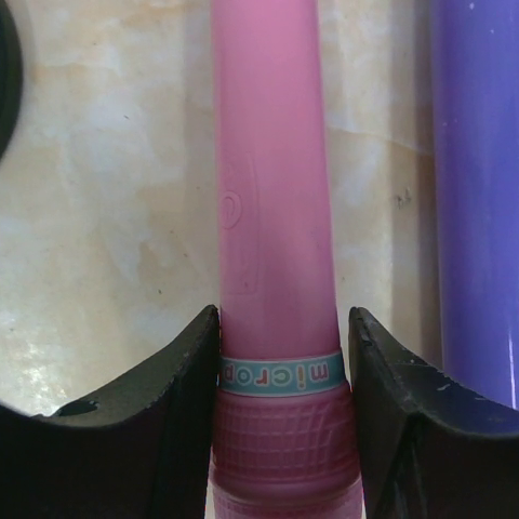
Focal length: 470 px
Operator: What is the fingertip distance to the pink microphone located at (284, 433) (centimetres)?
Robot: 4.3 cm
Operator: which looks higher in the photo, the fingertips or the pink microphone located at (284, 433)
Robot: the fingertips
